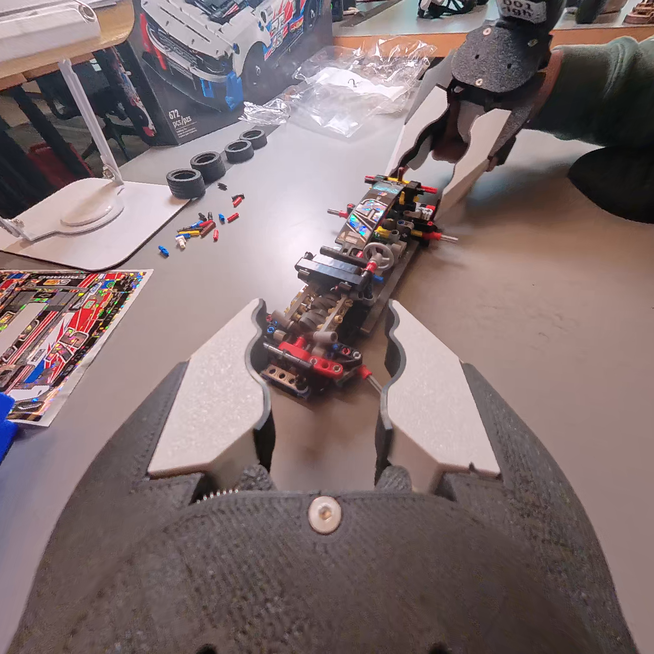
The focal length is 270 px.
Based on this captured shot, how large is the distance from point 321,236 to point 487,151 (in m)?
0.169

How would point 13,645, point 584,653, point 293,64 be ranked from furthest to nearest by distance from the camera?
point 293,64
point 13,645
point 584,653

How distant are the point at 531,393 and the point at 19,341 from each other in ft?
1.368

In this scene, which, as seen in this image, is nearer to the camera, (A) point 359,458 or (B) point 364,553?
(B) point 364,553

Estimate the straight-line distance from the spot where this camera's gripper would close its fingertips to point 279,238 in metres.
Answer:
0.178

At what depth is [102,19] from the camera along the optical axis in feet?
0.906

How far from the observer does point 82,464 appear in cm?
18.0

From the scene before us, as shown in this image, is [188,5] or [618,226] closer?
[618,226]

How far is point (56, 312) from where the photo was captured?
0.264 meters

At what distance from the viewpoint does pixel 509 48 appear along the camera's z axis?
0.763 ft

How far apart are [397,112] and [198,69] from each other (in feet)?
1.091

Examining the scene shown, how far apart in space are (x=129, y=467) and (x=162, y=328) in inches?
8.22

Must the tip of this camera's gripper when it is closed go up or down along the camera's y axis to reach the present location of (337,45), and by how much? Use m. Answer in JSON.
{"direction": "up", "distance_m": 0.580}

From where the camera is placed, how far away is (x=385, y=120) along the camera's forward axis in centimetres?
46.3

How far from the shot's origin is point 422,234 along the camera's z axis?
0.259 meters

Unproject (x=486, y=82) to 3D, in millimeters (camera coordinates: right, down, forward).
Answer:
(139, -214, 240)

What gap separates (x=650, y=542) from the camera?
0.134m

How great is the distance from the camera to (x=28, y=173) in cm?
129.3

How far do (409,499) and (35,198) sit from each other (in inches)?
60.67

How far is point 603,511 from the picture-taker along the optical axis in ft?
0.469

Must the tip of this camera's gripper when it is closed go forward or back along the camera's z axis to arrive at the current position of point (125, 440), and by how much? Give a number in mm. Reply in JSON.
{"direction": "back", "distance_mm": 86}

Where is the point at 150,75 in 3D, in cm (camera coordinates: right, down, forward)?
(-26.2, -37.3, 40.8)

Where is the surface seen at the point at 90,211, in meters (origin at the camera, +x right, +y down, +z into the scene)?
(-0.302, -0.148, 0.350)

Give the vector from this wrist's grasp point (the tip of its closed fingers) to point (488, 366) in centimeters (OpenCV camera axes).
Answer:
(11.5, 4.2, 4.2)

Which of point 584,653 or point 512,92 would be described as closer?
point 584,653

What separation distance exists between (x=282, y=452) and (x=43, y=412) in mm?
180

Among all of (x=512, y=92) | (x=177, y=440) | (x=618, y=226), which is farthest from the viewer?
(x=618, y=226)
